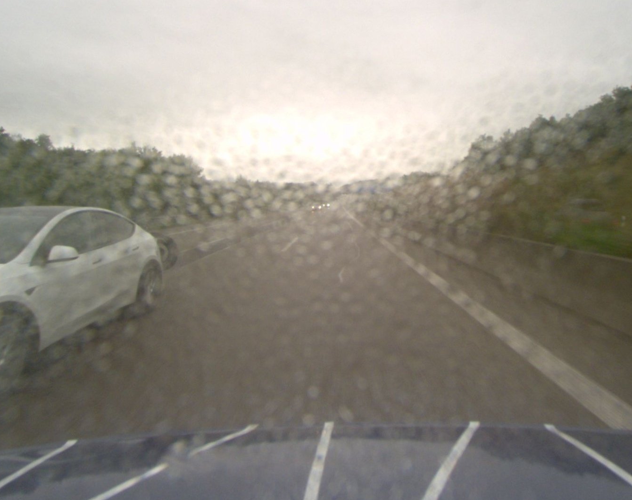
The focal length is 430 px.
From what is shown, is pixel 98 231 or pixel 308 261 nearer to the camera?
pixel 98 231

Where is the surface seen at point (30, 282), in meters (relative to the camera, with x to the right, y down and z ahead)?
(-2.69, 0.28, 4.20)

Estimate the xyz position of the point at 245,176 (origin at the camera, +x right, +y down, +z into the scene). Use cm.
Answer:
(-1247, -1334, 7663)

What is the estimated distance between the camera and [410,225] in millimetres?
17859

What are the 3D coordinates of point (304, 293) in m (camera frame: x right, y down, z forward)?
(-0.19, 0.78, 8.08)

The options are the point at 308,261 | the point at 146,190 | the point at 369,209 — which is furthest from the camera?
the point at 369,209

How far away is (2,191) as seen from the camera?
21811 mm

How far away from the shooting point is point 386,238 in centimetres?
1876

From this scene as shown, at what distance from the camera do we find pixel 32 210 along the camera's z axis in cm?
2454

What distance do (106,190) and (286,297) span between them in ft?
95.8

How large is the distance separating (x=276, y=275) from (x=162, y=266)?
344cm

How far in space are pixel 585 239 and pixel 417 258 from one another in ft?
20.1

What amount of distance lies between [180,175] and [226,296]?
41.8 m

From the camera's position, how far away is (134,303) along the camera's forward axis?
19.8 ft

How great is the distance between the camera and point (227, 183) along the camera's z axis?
77994mm

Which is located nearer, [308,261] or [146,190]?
[308,261]

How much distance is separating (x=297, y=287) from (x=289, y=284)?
314mm

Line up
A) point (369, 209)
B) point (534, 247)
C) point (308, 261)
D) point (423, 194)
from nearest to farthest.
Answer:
point (534, 247) → point (308, 261) → point (423, 194) → point (369, 209)

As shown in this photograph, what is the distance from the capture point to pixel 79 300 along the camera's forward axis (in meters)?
4.75

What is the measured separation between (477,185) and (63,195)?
26.1 metres

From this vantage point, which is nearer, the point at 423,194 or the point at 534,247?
the point at 534,247

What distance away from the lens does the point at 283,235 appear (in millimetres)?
22197

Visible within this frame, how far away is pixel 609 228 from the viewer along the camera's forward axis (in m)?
6.76
